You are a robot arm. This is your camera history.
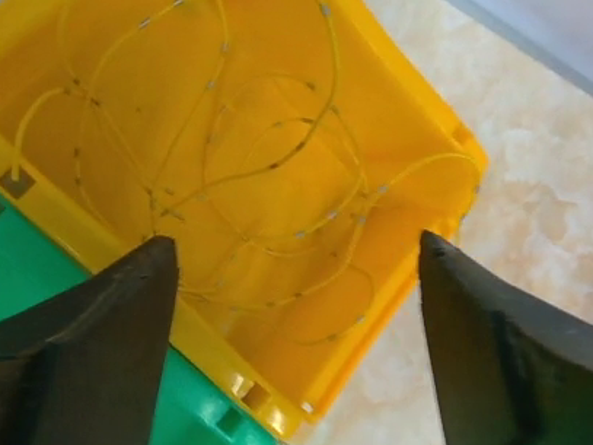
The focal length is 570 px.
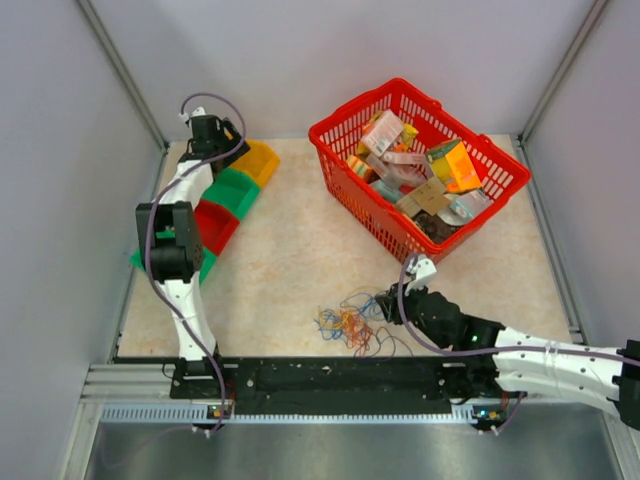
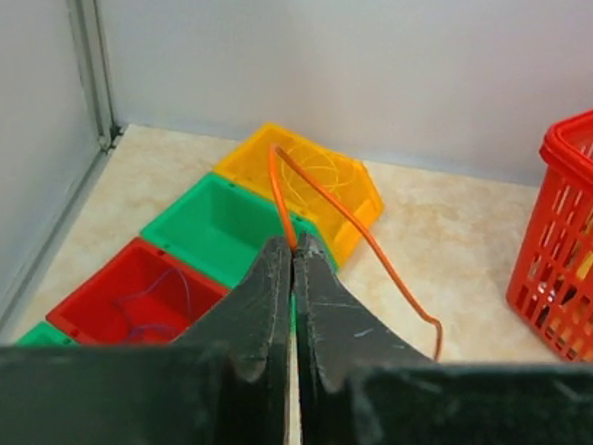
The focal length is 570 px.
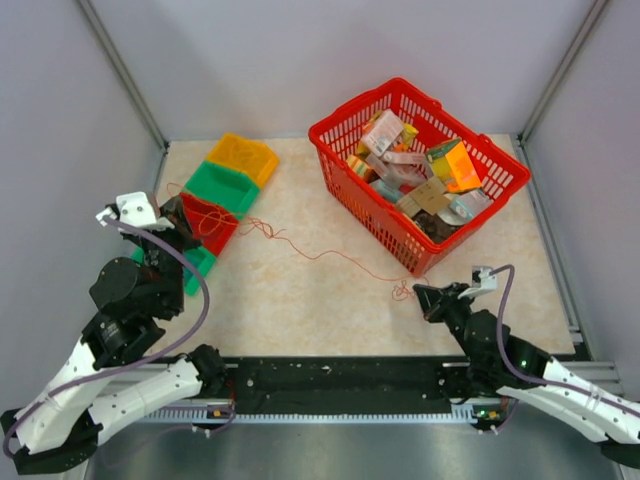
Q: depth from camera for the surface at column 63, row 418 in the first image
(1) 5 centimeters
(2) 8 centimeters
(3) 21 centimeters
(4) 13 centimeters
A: 2
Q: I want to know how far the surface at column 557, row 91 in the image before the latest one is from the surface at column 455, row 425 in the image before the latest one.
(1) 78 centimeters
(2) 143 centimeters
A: 1
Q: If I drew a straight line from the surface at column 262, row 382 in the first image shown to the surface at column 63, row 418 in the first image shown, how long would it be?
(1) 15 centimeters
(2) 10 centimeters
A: 2
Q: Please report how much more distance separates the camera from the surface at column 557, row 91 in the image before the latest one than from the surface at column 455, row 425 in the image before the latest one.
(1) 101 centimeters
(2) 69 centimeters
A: 2
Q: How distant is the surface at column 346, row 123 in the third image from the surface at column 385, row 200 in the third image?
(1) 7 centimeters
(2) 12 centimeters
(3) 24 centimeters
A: 2
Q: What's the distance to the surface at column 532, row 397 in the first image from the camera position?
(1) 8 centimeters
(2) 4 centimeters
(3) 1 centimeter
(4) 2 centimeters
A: 1
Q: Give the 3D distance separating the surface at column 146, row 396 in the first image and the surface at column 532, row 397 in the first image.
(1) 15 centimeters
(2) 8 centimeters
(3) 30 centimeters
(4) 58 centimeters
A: 2
